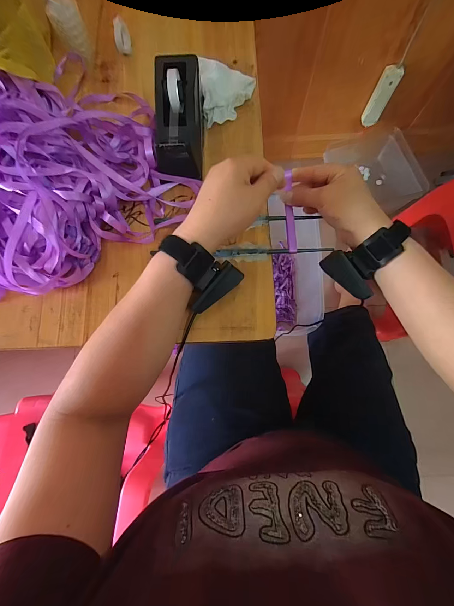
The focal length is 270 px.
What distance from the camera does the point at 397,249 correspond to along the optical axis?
30.1cm

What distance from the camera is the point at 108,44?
462mm

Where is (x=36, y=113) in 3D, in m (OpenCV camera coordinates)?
(-0.242, -0.241, 0.348)

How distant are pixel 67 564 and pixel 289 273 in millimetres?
997

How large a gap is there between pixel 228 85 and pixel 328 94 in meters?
0.76

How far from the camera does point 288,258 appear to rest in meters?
1.10

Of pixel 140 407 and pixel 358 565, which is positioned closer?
pixel 358 565

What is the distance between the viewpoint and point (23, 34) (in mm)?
379

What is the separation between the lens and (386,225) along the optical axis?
30.3cm

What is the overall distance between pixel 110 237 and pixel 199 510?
0.32 metres

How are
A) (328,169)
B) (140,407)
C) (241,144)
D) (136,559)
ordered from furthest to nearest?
(140,407) → (241,144) → (328,169) → (136,559)

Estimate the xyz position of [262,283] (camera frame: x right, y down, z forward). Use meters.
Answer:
(0.046, -0.025, 0.354)

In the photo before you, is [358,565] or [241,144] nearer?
[358,565]

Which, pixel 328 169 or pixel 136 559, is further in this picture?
pixel 328 169

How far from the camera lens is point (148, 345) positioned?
11.24 inches

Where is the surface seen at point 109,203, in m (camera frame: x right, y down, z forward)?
(-0.152, -0.129, 0.354)

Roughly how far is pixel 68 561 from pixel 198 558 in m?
0.09

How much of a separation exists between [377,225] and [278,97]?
877 millimetres

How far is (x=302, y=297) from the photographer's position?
1054 millimetres

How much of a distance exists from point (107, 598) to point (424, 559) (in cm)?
20.5

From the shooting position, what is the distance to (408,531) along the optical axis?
19.7 cm

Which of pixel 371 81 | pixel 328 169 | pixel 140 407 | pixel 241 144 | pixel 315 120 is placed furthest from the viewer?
pixel 315 120

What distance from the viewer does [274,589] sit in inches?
6.89
